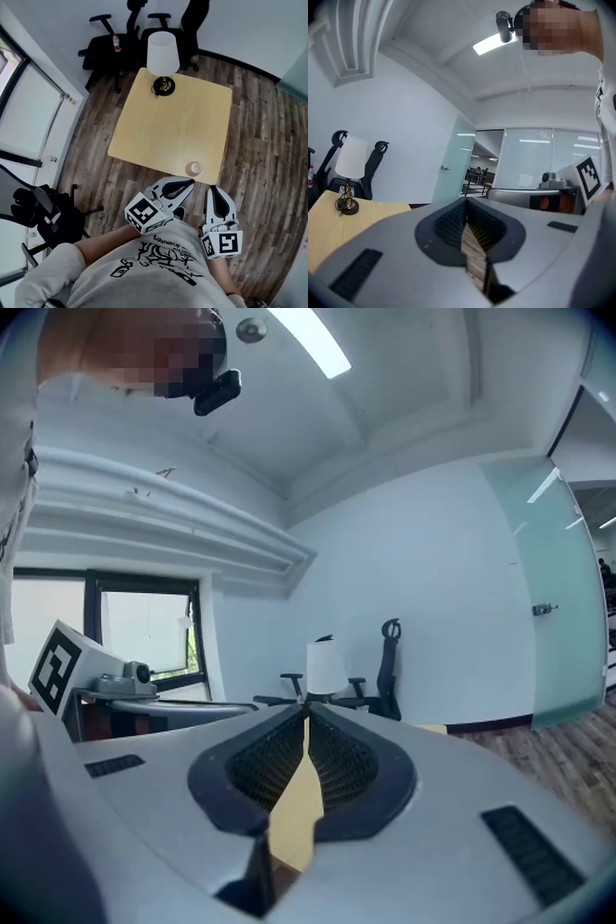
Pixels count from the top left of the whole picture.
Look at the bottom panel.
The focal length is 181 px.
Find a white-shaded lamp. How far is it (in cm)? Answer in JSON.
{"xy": [326, 664], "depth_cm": 61.1}
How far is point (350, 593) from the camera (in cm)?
173.9
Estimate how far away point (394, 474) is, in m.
1.471
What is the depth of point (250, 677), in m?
1.611
